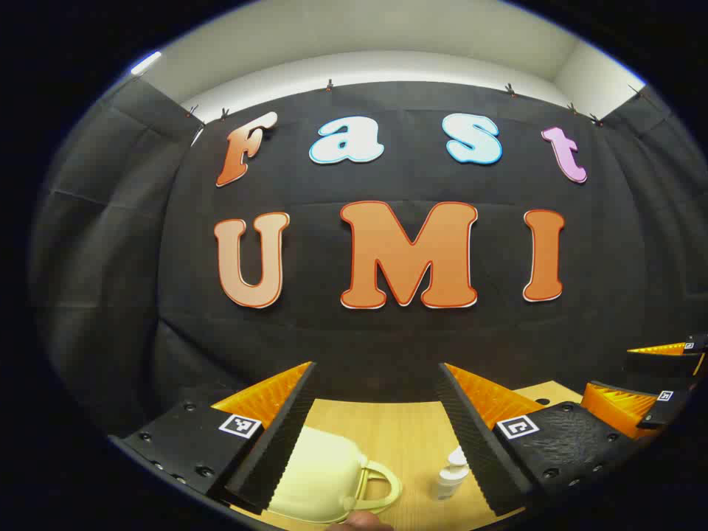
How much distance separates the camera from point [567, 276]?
489 millimeters

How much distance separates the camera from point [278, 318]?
655 millimeters

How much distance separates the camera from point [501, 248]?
543 millimeters

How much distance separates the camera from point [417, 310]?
599 millimeters

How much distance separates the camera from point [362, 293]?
584 millimeters

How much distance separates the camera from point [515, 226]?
536 millimeters

